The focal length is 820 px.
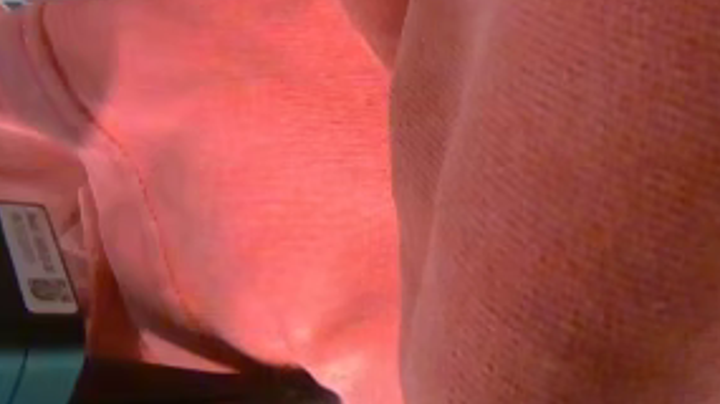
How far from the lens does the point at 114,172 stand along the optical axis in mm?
235

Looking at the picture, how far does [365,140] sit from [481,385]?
4.57 inches

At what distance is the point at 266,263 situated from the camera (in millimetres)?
218

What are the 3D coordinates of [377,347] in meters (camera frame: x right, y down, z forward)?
(0.005, 0.038, 0.217)

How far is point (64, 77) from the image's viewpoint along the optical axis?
22.8cm

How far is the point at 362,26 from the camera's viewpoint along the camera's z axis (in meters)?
0.177

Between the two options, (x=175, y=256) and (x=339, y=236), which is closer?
(x=339, y=236)

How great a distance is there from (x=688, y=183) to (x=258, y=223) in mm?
156

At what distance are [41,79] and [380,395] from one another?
0.396ft

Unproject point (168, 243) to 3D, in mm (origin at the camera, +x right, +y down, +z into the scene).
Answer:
(-50, 11, 235)

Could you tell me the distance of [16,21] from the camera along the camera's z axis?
23.1cm

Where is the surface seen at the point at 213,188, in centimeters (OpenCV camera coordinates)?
(-3.5, -0.3, 21.8)

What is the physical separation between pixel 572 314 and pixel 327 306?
0.477 ft

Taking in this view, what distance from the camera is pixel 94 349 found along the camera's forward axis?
26.0 cm

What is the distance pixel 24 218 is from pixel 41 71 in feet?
0.260

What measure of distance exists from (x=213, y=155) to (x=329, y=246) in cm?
3.6

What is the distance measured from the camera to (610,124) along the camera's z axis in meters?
0.069

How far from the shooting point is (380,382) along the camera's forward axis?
223 millimetres

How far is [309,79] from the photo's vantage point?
19.0 cm
